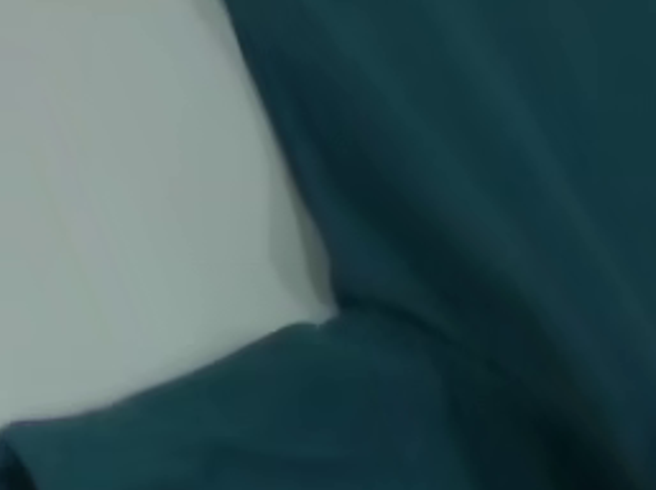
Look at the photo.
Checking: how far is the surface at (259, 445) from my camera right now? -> 25.9cm
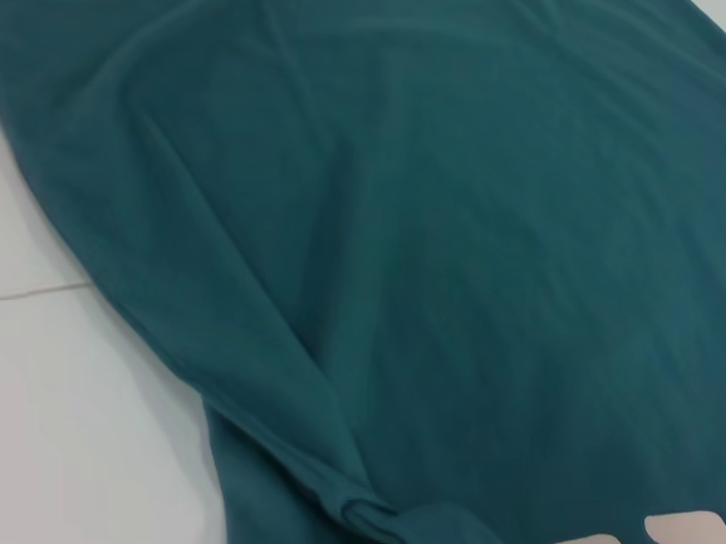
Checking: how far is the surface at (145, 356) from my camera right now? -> 27.7cm
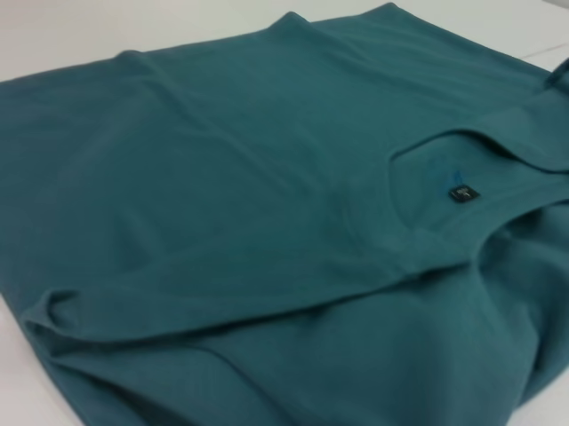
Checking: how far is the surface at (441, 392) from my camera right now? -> 23.1cm
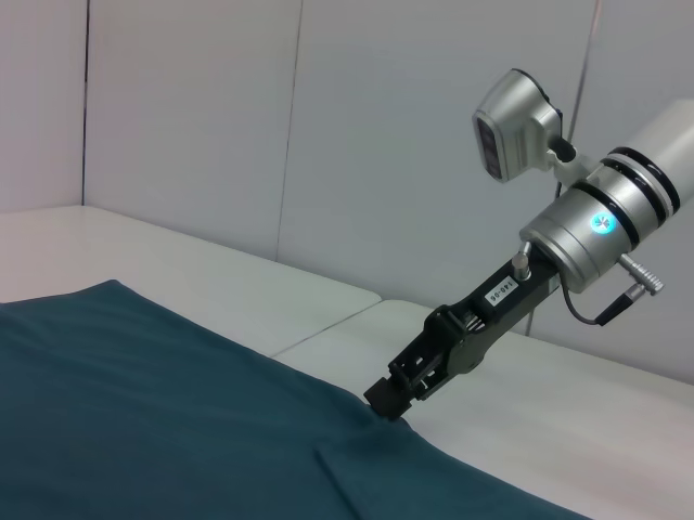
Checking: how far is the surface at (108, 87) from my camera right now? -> 105.2cm
